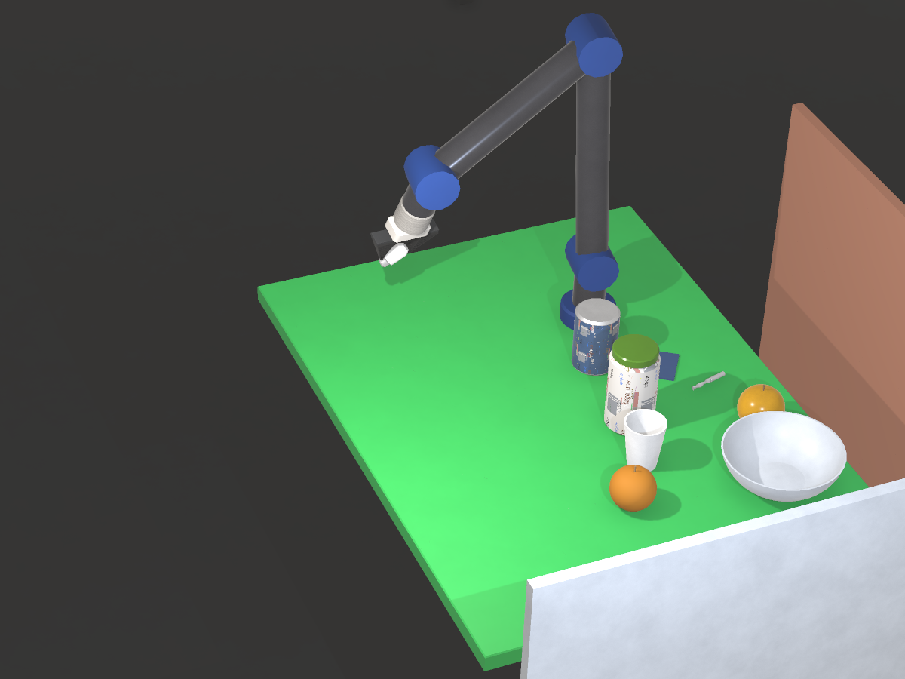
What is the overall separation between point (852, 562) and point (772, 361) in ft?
4.399

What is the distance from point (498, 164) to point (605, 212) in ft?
6.302

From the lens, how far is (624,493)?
3.758 m

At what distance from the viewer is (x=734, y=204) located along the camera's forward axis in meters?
5.841

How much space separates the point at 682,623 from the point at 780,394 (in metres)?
0.644

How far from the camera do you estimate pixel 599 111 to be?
12.838 feet

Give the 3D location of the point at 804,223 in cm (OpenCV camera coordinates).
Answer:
(65.1, -21.4, 456.5)

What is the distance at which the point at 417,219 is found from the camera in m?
3.891

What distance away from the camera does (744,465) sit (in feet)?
12.731

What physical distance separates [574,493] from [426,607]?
3.095 ft

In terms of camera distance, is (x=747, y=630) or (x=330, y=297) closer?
(x=747, y=630)

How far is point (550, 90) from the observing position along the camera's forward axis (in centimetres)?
383.9

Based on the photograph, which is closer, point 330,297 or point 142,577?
point 330,297

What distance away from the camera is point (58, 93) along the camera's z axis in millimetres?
6144

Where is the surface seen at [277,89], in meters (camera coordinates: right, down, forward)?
(-0.440, -0.627, 6.192)

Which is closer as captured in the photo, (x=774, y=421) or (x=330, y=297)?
(x=774, y=421)

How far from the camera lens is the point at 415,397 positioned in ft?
13.148
